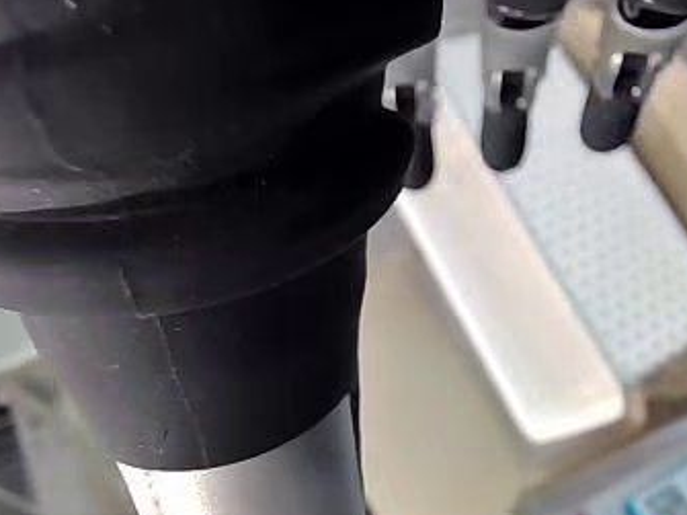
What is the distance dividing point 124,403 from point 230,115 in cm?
2.9

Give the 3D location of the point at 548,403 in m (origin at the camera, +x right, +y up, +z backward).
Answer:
(0.228, -0.163, -0.670)

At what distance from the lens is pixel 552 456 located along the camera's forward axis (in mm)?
699

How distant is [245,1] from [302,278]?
2.3cm

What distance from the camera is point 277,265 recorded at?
5.2 centimetres

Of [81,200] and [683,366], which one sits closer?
[81,200]

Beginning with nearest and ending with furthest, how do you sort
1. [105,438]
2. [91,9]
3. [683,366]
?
[91,9] < [105,438] < [683,366]

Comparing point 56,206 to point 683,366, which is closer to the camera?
point 56,206

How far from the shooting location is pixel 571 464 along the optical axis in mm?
684

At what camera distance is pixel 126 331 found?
0.179ft

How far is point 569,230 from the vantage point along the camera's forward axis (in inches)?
18.92

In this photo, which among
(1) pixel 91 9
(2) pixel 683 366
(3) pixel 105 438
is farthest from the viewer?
(2) pixel 683 366

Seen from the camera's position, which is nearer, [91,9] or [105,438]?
[91,9]

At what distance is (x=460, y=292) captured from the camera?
724mm

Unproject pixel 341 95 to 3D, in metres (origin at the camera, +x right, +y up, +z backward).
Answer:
(0.000, 0.014, -0.054)

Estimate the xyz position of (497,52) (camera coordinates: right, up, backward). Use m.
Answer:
(0.036, 0.048, -0.141)

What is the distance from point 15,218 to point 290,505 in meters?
0.038

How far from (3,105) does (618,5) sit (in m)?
0.099

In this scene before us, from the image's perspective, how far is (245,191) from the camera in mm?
50

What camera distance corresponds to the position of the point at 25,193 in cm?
5.1

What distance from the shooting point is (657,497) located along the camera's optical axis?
335mm

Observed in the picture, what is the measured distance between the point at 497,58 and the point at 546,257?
0.355 meters

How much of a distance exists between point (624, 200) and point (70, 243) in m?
0.511
